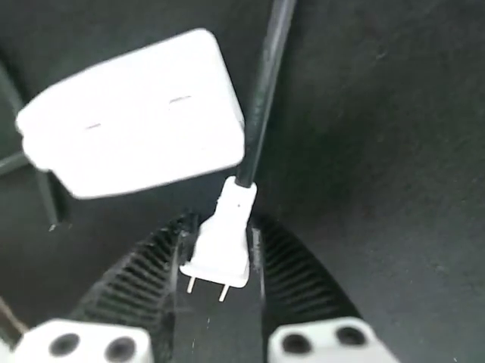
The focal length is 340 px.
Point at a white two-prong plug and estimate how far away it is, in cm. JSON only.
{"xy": [223, 245], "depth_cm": 11.4}
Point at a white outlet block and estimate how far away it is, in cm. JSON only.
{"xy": [136, 121], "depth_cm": 9.1}
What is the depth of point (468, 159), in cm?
10.9
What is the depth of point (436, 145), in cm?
10.5
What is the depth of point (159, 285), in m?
0.092
